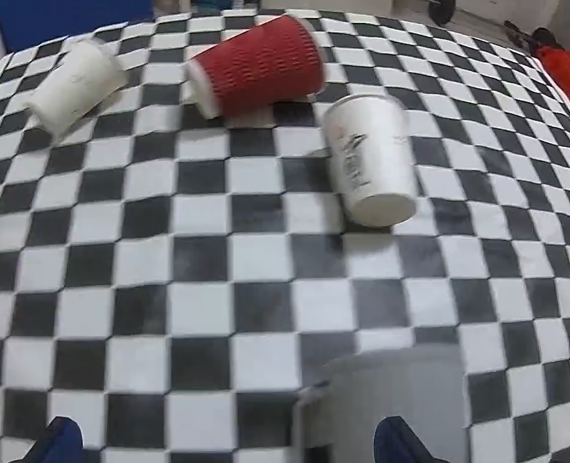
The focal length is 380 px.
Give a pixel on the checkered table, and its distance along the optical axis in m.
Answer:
(160, 286), 0.263 m

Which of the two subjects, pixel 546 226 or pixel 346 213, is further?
pixel 546 226

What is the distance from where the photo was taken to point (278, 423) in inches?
8.81

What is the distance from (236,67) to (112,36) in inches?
10.15

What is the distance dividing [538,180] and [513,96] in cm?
16.5

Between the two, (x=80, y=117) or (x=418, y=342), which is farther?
(x=80, y=117)

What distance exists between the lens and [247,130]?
0.349 metres

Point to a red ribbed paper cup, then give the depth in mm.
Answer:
[255,65], 312 mm

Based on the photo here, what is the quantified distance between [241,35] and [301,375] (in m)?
0.291

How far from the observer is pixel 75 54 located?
0.306 m

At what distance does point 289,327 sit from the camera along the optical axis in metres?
0.258

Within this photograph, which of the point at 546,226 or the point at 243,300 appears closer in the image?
the point at 243,300

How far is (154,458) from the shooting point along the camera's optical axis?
202mm

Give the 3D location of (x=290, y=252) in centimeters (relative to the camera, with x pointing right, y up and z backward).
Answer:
(0.4, -1.6, -28.8)

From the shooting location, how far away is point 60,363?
224 millimetres

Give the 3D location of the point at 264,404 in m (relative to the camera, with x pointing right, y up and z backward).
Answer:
(-0.011, -0.111, -0.229)

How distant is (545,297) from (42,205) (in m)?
0.469

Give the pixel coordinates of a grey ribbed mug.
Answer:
(400,381)

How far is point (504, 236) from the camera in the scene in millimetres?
325

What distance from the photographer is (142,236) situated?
0.924ft
